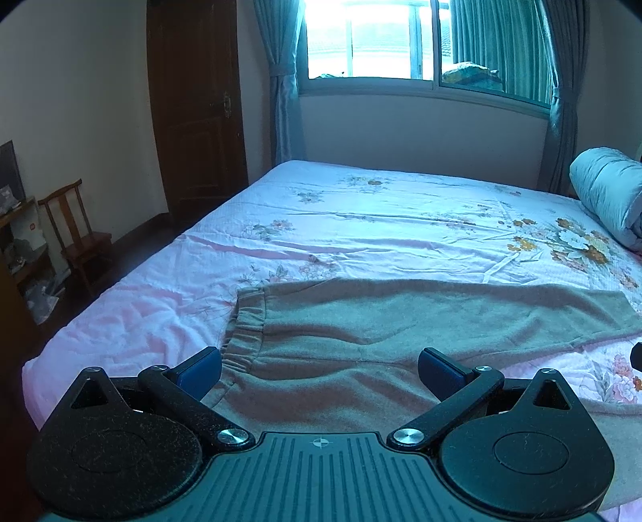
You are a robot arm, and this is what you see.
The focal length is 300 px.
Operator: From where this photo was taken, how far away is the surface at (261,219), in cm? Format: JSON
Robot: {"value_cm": 83.1}
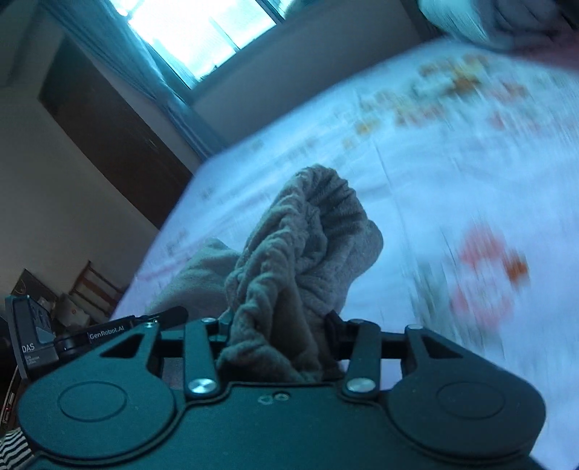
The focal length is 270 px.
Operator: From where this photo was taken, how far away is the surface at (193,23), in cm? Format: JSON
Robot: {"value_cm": 133.1}
